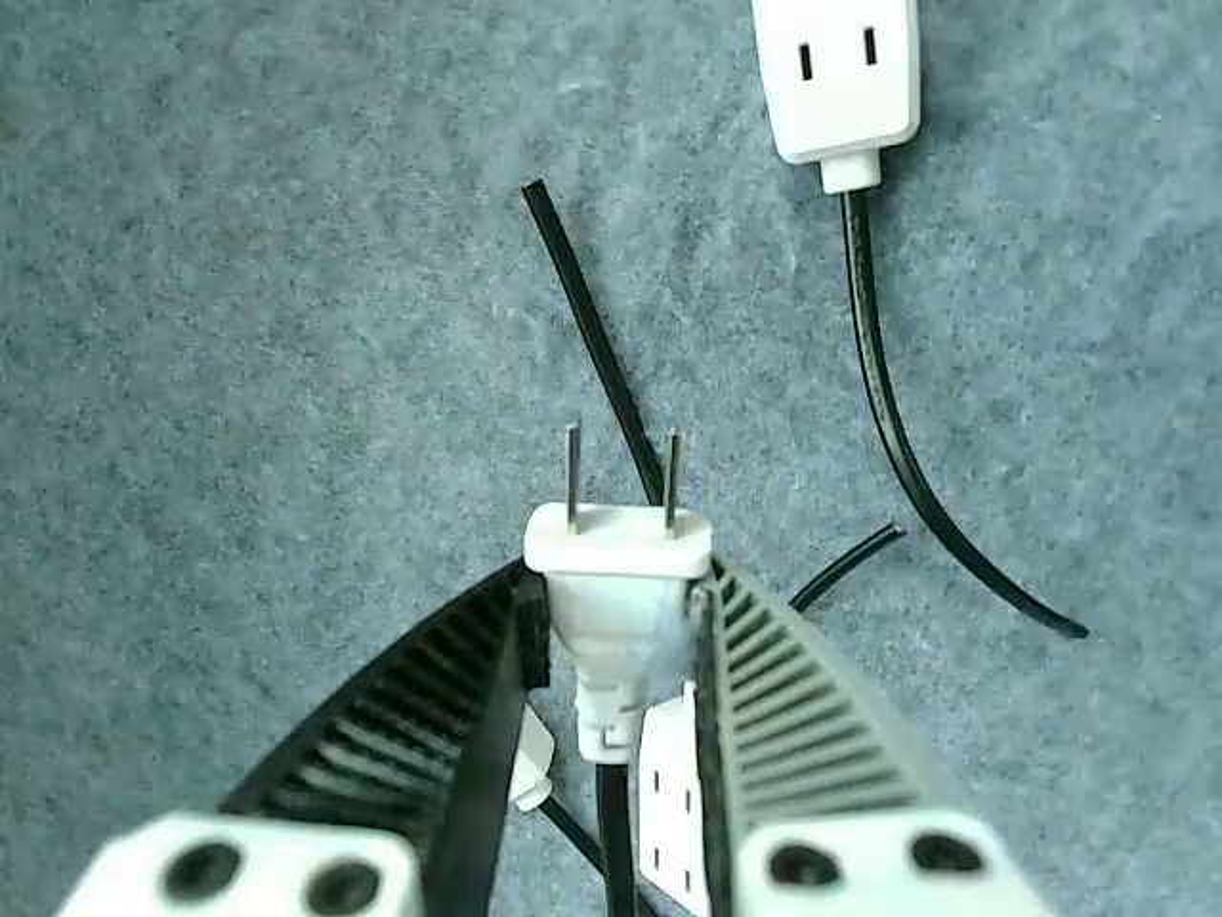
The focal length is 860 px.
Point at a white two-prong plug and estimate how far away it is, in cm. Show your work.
Location: (617, 564)
Edges: (524, 552), (682, 616)
Apparent span = sqrt((682 - 524)^2 + (616 - 552)^2) = 170 px
True span ≈ 2.4 cm
Distance from the camera = focal length * true span / apparent span = 860 * 2.4 / 170 = 12.1 cm
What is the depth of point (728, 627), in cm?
11.2
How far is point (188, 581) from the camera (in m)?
0.252
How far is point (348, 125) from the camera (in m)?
0.205
